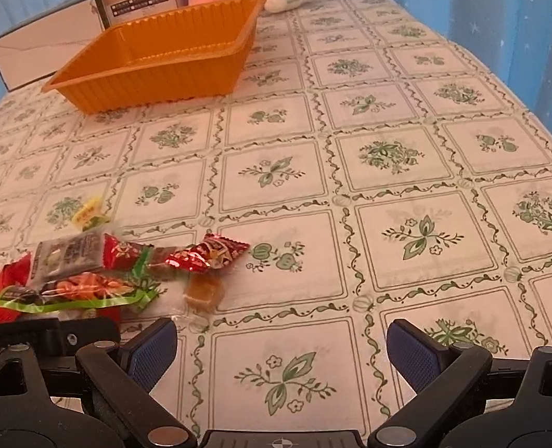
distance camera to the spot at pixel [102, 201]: 0.340 m.
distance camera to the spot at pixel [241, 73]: 0.463 m.
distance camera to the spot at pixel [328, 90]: 0.404 m.
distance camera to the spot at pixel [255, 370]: 0.209 m.
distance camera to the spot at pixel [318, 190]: 0.299 m.
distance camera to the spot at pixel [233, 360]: 0.216 m.
